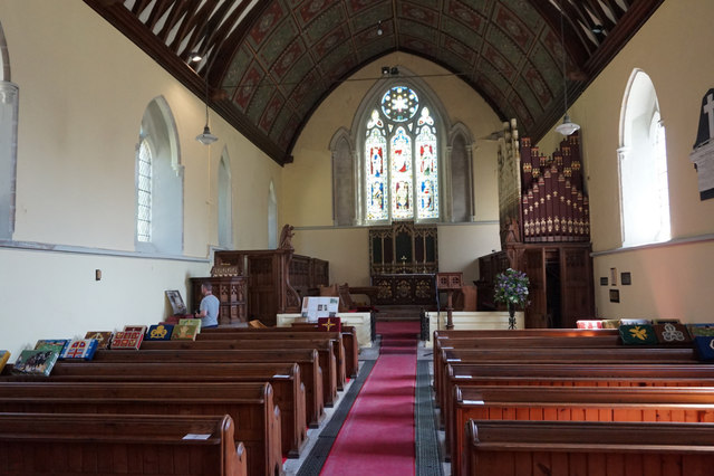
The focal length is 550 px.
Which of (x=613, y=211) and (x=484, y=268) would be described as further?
(x=484, y=268)

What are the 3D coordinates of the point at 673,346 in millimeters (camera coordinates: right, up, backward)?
(3108, -1069, -5371)

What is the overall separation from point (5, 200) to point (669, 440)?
267 inches

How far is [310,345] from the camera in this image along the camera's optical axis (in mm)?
5812

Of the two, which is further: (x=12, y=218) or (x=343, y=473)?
(x=12, y=218)

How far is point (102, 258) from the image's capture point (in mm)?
7852

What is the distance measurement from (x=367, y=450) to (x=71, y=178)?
5.47m

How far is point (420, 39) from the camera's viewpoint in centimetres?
1673

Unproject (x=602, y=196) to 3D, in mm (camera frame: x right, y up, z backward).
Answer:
(4430, 753, -9844)

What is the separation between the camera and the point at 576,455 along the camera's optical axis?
7.41 ft

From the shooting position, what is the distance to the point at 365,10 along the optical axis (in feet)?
48.9

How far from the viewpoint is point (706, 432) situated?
2328 millimetres

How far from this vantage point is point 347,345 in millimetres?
7684

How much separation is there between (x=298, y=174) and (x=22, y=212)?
1222cm

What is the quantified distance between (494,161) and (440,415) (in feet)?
43.5

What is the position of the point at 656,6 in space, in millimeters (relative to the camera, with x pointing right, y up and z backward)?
(4174, 3226, -7617)

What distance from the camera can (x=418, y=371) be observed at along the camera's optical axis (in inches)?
311

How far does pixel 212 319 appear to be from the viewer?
8141 mm

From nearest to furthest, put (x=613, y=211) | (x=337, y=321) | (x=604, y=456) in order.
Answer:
(x=604, y=456), (x=337, y=321), (x=613, y=211)

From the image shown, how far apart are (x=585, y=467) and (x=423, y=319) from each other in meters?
8.56

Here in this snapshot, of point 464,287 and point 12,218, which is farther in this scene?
point 464,287

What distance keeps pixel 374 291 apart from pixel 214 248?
5.56 meters

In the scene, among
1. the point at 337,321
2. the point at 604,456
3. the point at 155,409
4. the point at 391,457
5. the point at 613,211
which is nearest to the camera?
the point at 604,456
